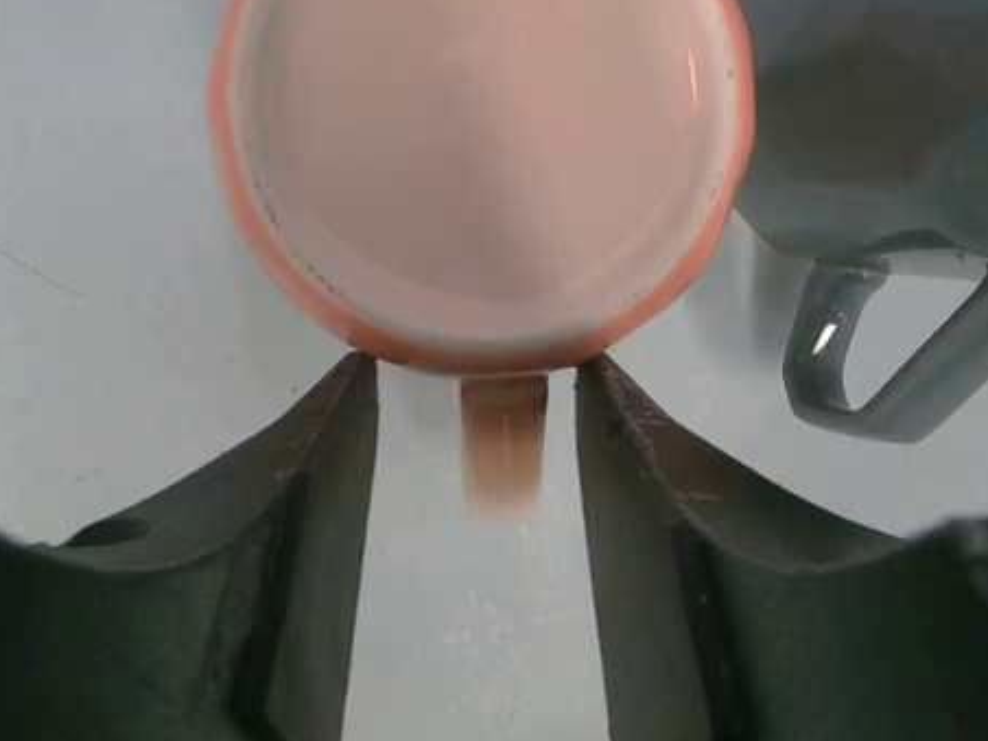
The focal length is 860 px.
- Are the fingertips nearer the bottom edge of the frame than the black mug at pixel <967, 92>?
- Yes.
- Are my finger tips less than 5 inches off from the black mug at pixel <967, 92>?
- yes
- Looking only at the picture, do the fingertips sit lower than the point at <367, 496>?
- No.
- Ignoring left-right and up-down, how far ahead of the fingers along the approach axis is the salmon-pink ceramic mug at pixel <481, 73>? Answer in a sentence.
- Moving straight along its axis, the tool tip reaches the level of the salmon-pink ceramic mug at pixel <481, 73> after 1.4 centimeters.
